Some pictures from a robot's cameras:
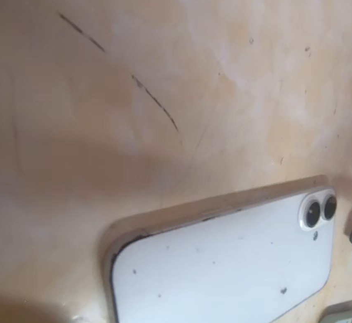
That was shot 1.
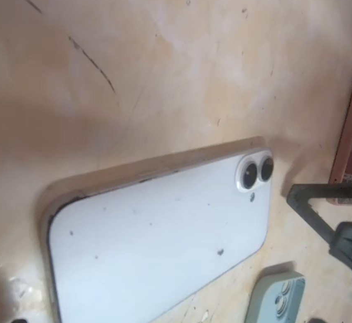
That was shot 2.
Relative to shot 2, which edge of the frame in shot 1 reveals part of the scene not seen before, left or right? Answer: Left
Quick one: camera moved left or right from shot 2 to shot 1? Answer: Left
